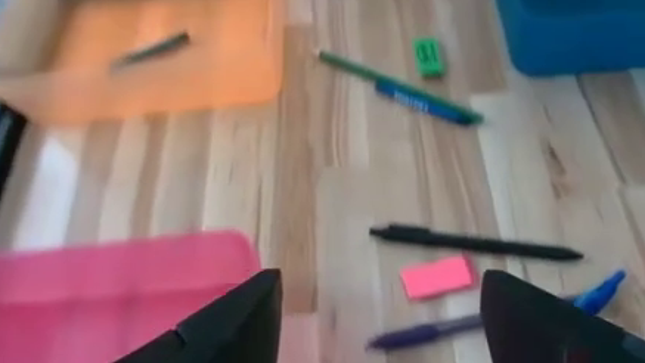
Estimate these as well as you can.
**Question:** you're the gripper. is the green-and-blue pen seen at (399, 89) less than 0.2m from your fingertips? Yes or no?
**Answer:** no

